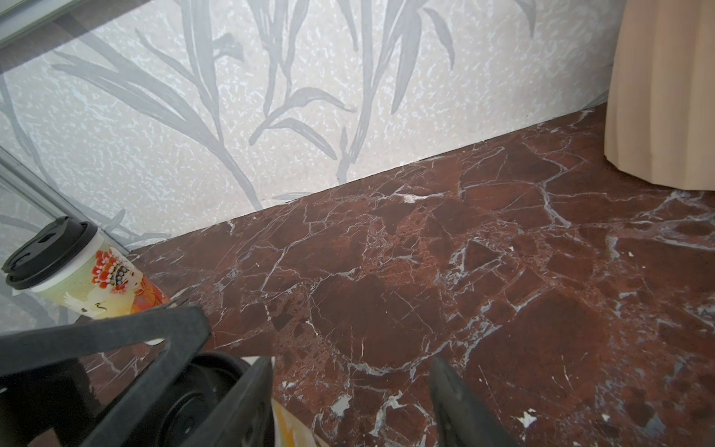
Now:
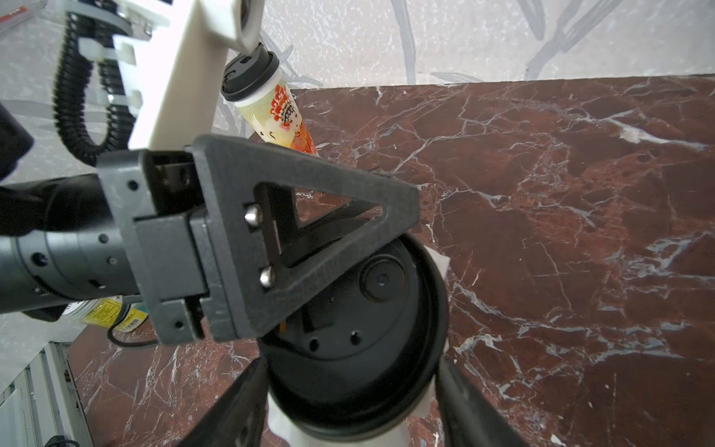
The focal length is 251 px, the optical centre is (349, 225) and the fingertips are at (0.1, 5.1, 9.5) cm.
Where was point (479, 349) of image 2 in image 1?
[389, 417]
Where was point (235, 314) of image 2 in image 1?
out of view
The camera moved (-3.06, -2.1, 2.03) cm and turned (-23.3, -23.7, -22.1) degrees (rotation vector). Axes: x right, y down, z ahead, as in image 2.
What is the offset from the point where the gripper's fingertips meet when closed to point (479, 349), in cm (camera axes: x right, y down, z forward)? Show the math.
Match in image 1: (389, 417)
Lens distortion: small, but non-square pixels can throw off triangulation
Depth by eye ~ 23.3 cm
Right of the camera ~ 12.1 cm
Down from the camera ~ 10.7 cm
Offset = (right, down, depth) - fingertips = (12.1, 10.7, 23.3) - (0.1, 5.1, 9.5) = (12.0, 5.6, 13.8) cm
Would closing now pinch that exact spot? no
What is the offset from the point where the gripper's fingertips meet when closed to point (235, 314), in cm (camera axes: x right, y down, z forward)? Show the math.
Match in image 1: out of view, so can't triangulate
Depth by eye ~ 8.3 cm
Right of the camera ~ -3.8 cm
Down from the camera ~ 2.7 cm
Offset = (right, down, depth) - fingertips = (-3.8, 2.7, 8.3) - (0.1, 5.1, 9.5) = (-3.9, -2.4, -1.2) cm
Would closing now pinch that exact spot? no
